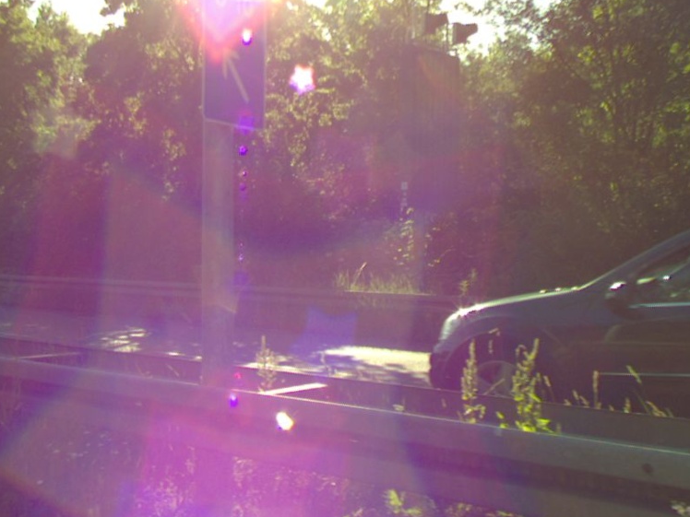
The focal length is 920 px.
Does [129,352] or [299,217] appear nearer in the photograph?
[129,352]

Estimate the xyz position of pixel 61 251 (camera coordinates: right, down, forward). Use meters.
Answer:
(-7.86, -0.18, 24.70)

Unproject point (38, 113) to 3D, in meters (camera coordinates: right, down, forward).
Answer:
(-12.05, -5.49, 34.79)

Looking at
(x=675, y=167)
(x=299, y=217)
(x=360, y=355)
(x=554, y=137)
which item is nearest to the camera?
(x=360, y=355)

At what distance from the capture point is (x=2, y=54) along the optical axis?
3286 cm

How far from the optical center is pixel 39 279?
74.1ft

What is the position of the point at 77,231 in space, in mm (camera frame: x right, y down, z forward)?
(-7470, -713, 24864)

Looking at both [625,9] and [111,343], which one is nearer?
[111,343]

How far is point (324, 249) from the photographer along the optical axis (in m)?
22.6

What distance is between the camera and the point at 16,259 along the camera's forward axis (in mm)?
30114

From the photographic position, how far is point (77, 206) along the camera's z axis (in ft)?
82.1

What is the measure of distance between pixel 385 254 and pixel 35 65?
17485 mm

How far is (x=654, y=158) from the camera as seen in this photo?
16700 mm

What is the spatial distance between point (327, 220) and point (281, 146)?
7.79 feet

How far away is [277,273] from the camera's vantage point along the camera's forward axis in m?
21.8

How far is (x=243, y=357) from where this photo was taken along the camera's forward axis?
42.9 feet

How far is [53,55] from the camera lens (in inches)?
1355

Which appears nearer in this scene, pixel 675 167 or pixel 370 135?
pixel 675 167

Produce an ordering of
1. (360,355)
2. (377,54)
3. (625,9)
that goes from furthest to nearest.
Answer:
(377,54), (625,9), (360,355)

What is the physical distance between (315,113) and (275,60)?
4144 millimetres

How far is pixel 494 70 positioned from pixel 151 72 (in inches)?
371

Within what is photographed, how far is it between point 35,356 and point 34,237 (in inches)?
552

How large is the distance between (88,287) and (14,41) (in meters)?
15.8
